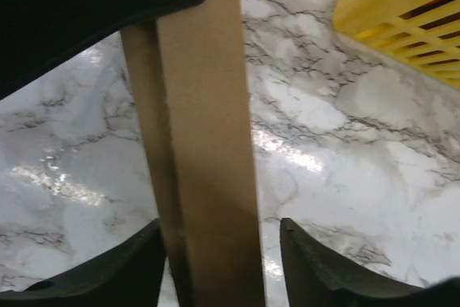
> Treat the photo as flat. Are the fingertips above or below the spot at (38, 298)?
above
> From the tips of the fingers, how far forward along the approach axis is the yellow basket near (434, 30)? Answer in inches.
4.0 inches
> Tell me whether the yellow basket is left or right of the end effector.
right
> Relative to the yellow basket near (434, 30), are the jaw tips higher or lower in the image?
lower
